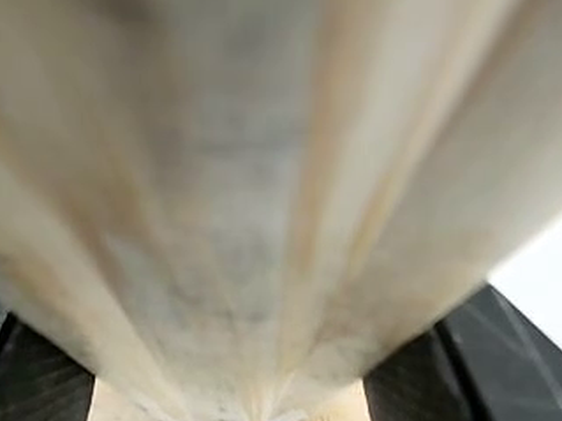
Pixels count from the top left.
distance from the leg seen at (238, 71) to pixel (399, 85)?
=> 1.4 cm.
How much distance lies between pixel (383, 414) and pixel (305, 7), point to point?
=> 5.9 cm.
Tell me the distance between pixel (298, 369) and pixel (321, 168).
=> 3.4 cm.
So how far away from us is the leg seen at (238, 71) in this picture?
=> 4.2 cm.
Looking at this photo, is pixel (305, 7) farther from the camera than pixel (383, 414)?
=> Nope.
Checking: how far is pixel (298, 369) from my camera right now?
=> 7.4 cm.
Taking depth into account, what's the distance between pixel (118, 101) and pixel (124, 57)?
=> 0.4 cm.
Camera distance of pixel (118, 101)?
=> 4.4 cm.
